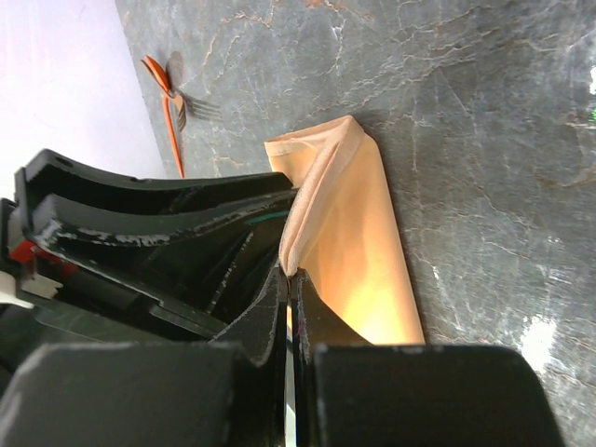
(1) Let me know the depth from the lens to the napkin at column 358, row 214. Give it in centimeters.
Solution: 18 centimeters.
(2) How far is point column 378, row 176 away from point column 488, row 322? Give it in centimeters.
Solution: 8 centimeters.
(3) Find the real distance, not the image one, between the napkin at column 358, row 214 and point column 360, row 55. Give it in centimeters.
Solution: 7 centimeters.
